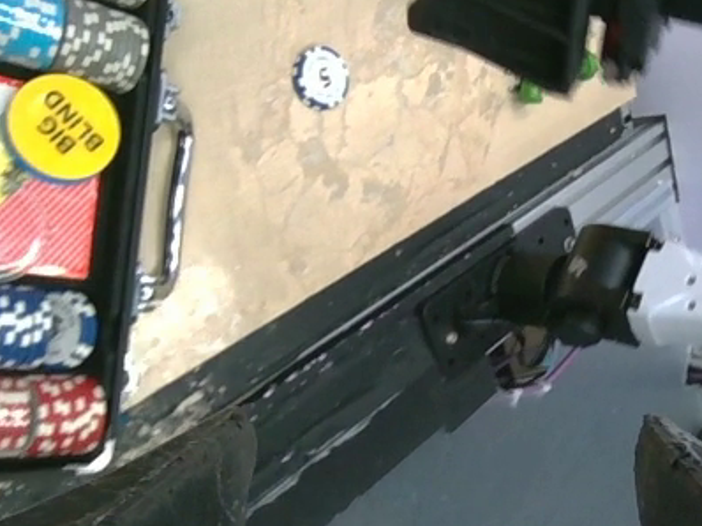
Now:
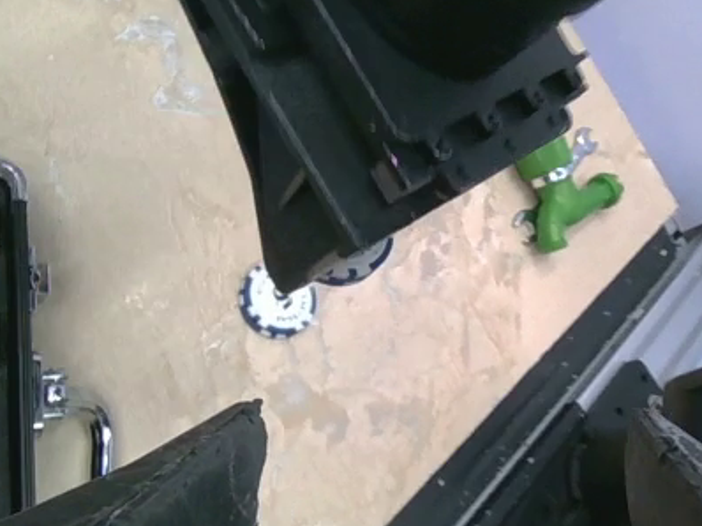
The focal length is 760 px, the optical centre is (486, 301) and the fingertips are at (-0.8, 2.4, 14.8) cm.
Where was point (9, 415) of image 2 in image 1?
[143, 109]
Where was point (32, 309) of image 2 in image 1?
[165, 37]
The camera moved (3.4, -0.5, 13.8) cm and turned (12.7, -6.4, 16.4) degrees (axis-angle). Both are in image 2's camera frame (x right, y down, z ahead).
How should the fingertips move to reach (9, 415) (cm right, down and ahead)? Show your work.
In image 1: (143, 109)
Lens distortion: small
With the camera's turn undone = (143, 109) rotated by (-12.7, 6.4, -16.4) degrees = (231, 370)
Disparity in x = 231 - 9 = 222 px
Pixels from centre = 231 - 486 = -255 px
Depth = (focal length * move right - pixels from centre * move ahead) / disparity = (760 * 3.4 - (-255) * 13.8) / 222 = (2584 - (-3519)) / 222 = 6103 / 222 = 27.5 cm
Right of the camera: about -17.4 cm
Down from the camera: about 4.2 cm
From the fingertips = (right, down, depth) - fingertips = (-17.4, 4.2, 27.5) - (-0.8, 2.4, 14.8) = (-16.6, 1.8, 12.7) cm
Is that point where the fingertips would close? no
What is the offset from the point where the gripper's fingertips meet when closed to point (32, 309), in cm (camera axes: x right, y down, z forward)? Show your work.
In image 1: (165, 37)
Lens distortion: small
With the camera's turn undone = (165, 37) rotated by (-12.7, 6.4, -16.4) degrees = (237, 300)
Disparity in x = 237 - 32 = 205 px
Pixels from centre = 237 - 486 = -249 px
Depth = (focal length * move right - pixels from centre * move ahead) / disparity = (760 * 3.4 - (-249) * 13.8) / 205 = (2584 - (-3436.2)) / 205 = 6020.2 / 205 = 29.4 cm
Right of the camera = (x - centre x) * depth / focal length = (32 - 486) * 29.4 / 760 = -17.6 cm
Down from the camera = (y - centre y) * depth / focal length = (309 - 301) * 29.4 / 760 = 0.3 cm
From the fingertips = (right, down, depth) - fingertips = (-17.6, 0.3, 29.4) - (-0.8, 2.4, 14.8) = (-16.8, -2.1, 14.6) cm
Is that point where the fingertips would close? no
